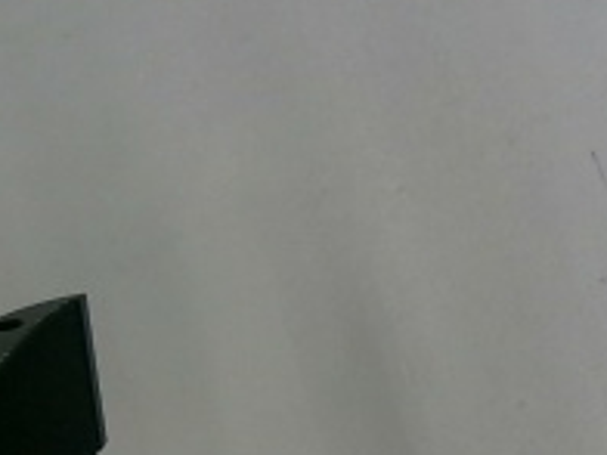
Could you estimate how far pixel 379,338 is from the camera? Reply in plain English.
It's roughly 23.1 centimeters from the lens.
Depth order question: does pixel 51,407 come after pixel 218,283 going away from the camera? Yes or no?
no
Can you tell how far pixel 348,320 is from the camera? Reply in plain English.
Pixel 348,320 sits about 23.3 centimeters away.
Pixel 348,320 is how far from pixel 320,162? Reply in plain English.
Estimated: 5.8 centimeters.
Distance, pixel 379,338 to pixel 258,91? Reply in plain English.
Straight line: 10.0 centimeters.
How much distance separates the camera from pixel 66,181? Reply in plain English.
Roughly 24.9 centimeters.
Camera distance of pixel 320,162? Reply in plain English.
Pixel 320,162 sits about 24.5 centimeters away.
